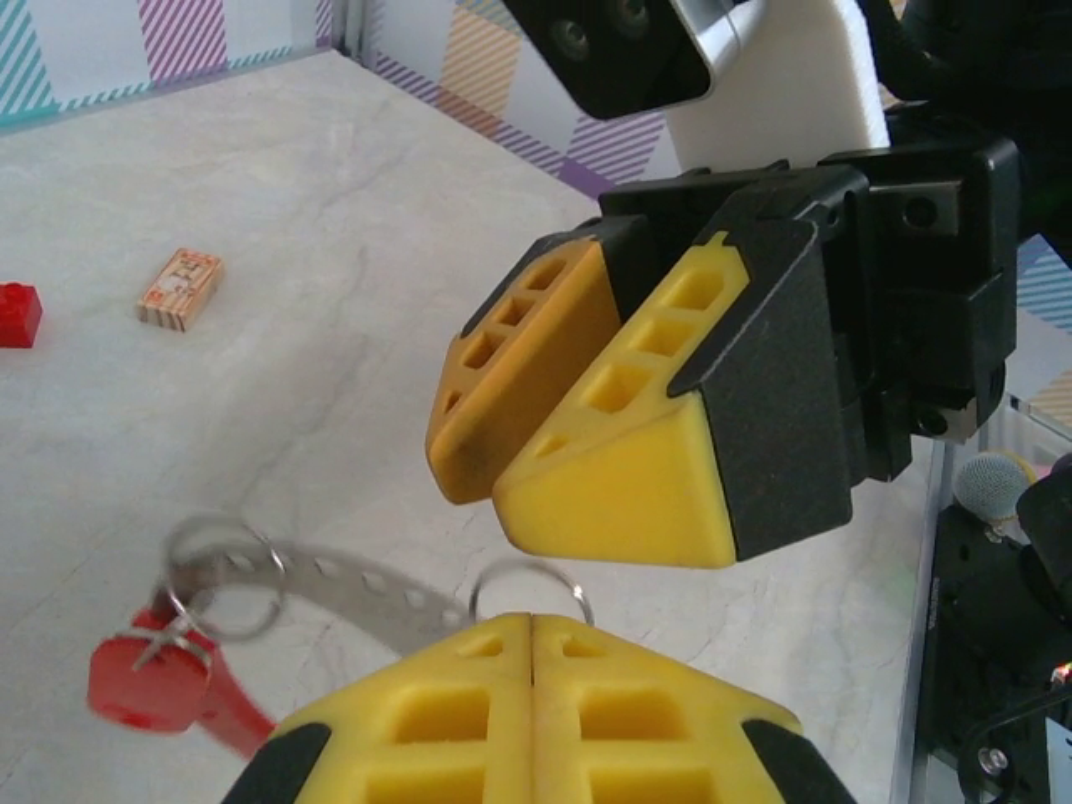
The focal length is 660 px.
width across the small wooden block: 3.3 centimeters
the small wooden block depth (from camera): 41.4 centimeters
